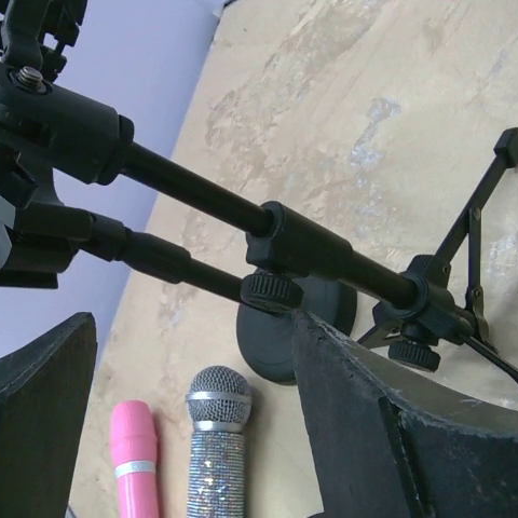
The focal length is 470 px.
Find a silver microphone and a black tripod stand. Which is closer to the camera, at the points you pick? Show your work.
Silver microphone: at (219, 387), depth ≈ 34.4 cm
Black tripod stand: at (39, 130), depth ≈ 12.2 cm
Depths: 12.2 < 34.4
Closer: black tripod stand
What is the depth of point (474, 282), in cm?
23.4
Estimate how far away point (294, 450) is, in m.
0.320
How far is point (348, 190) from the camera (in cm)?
36.0
